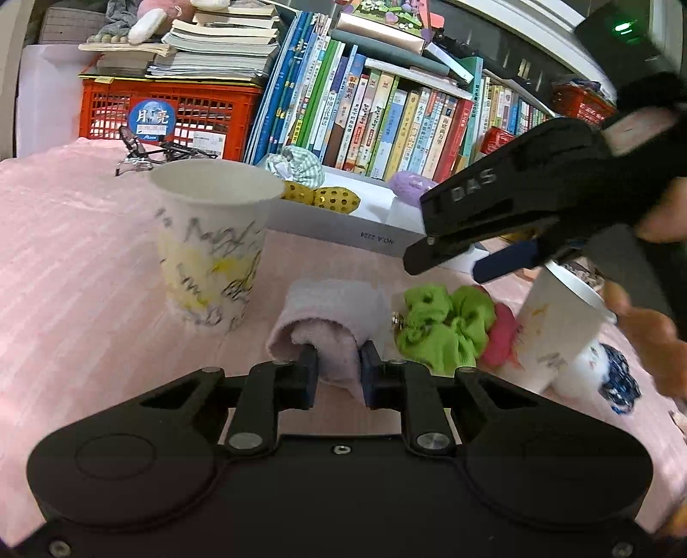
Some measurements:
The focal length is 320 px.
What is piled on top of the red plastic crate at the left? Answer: Books or magazines and soft toys
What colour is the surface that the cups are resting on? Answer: Pale pink
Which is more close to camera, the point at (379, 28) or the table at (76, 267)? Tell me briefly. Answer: the table at (76, 267)
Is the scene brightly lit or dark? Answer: Brightly lit
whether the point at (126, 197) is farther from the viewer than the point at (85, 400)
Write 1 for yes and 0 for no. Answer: 1
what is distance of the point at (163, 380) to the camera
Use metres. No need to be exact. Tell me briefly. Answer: Roughly 0.14 meters.
